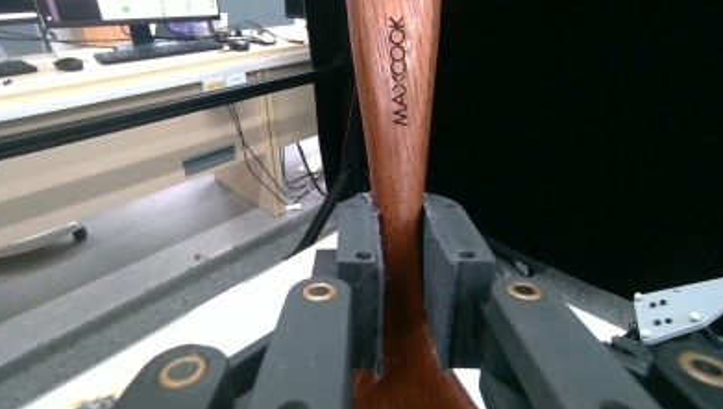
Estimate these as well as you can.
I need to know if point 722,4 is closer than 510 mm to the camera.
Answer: No.
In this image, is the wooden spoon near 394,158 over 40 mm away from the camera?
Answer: Yes.
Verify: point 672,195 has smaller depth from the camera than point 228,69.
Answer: Yes.
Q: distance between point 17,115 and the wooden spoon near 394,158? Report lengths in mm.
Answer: 1332 mm.
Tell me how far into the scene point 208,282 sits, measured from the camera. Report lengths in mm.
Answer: 1506 mm.
